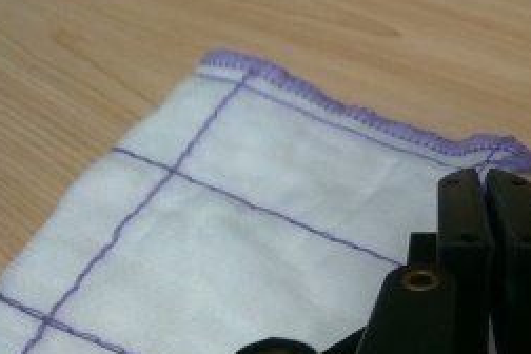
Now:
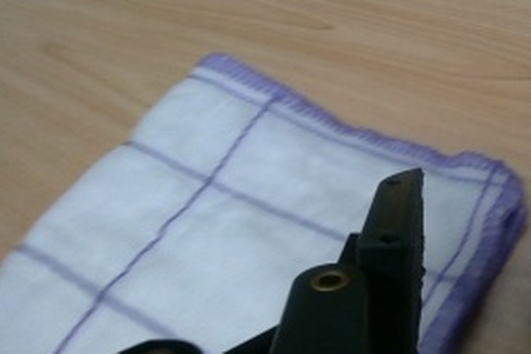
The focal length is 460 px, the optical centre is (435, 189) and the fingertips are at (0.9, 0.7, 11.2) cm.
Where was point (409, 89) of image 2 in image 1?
[500, 120]
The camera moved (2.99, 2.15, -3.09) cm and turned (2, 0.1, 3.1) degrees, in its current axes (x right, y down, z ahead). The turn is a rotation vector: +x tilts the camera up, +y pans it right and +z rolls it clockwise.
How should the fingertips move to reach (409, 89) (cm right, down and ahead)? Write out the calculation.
In image 1: (500, 120)
Lens distortion: small
With the camera's turn undone = (500, 120) rotated by (-2, -0.1, -3.1) degrees = (496, 133)
Disparity in x = 496 − 409 = 87 px
Pixels from centre = 496 − 435 = 61 px
Depth = (focal length × move right − pixels from centre × move ahead) / disparity = (460 × 2.99 − 61 × (-3.09)) / 87 = (1375.4 − (-188.49)) / 87 = 1563.89 / 87 = 18.0 cm
Right of the camera = (x − centre x) × depth / focal length = (409 − 435) × 18.0 / 460 = -1.0 cm
Down from the camera = (y − centre y) × depth / focal length = (89 − 189) × 18.0 / 460 = -3.9 cm
Offset = (right, down, depth) − fingertips = (-1.0, -3.9, 18.0) − (0.9, 0.7, 11.2) = (-1.9, -4.6, 6.8) cm
Between the fingers? no
